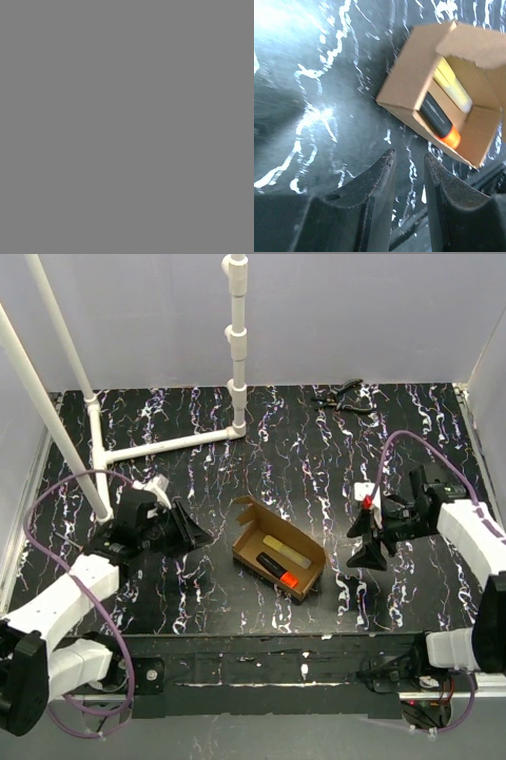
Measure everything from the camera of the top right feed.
What's the forward offset of the box seen at (414, 87) from the fingertips along the tool axis?
[A] 4 centimeters
[B] 7 centimeters
[C] 2 centimeters
B
